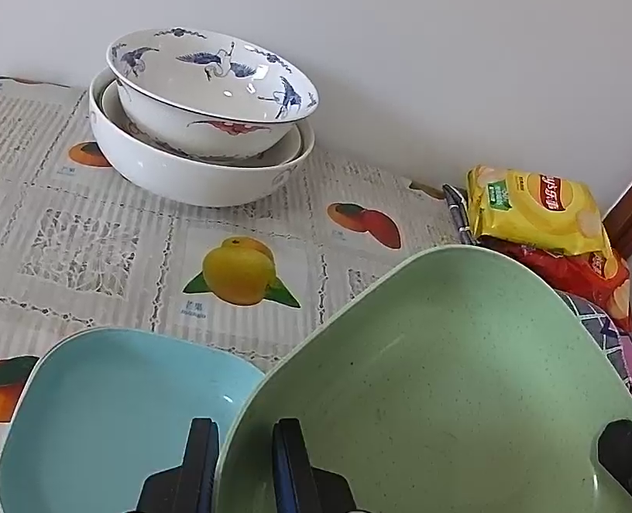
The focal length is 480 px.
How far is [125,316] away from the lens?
0.946 feet

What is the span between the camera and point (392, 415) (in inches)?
5.46

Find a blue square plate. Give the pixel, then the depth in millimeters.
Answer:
(112, 425), 226 millimeters

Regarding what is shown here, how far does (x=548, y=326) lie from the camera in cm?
15.6

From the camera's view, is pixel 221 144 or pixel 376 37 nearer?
pixel 221 144

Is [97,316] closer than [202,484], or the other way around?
[202,484]

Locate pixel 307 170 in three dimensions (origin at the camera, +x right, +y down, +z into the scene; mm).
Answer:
(-8, -91, 501)

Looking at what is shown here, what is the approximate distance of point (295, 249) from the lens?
15.57 inches

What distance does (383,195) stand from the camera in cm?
53.3

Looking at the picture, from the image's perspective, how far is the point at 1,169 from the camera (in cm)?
32.8

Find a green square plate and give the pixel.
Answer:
[437, 395]

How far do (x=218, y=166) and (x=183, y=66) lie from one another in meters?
0.173

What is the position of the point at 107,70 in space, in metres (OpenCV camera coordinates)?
(-0.173, -0.166, 0.363)

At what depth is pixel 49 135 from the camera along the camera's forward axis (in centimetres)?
37.8

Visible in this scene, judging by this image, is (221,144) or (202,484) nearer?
(202,484)

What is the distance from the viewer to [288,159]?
392mm

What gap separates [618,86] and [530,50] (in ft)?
0.545

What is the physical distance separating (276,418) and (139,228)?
0.269m

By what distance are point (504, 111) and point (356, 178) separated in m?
0.223
